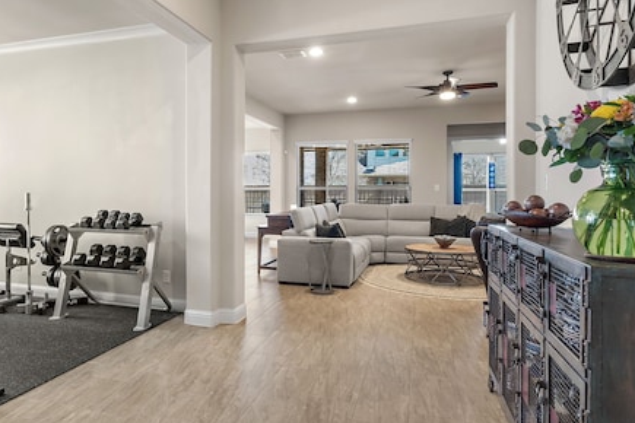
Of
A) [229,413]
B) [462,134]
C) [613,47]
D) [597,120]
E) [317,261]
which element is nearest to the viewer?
[597,120]

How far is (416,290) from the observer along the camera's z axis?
539 centimetres

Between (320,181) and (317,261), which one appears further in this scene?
(320,181)

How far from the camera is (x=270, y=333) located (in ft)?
11.9

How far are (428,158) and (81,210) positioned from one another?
7083 millimetres

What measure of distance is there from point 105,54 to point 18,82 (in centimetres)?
123

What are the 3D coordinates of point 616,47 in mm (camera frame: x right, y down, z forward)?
(1135, -638, 1776)

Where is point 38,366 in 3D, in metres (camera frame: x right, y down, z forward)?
(-1.92, 1.07, 2.76)

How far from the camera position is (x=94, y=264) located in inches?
156

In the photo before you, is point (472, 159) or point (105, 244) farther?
point (472, 159)

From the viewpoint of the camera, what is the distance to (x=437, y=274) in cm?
612

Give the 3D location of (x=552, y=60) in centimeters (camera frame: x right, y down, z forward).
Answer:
(138, -91, 270)

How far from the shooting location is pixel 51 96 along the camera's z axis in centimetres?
445

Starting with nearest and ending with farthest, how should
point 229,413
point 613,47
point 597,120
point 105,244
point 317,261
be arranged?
point 597,120 → point 613,47 → point 229,413 → point 105,244 → point 317,261

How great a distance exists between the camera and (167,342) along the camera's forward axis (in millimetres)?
3337

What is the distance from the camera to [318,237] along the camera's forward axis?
5.94m

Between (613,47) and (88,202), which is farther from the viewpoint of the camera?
(88,202)

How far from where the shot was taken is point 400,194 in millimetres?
10001

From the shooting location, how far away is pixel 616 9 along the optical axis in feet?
5.78

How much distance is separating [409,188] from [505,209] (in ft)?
24.5

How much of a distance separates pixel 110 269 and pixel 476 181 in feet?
26.3

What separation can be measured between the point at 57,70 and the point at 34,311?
2640 mm

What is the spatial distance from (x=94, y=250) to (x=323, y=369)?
2.63 meters
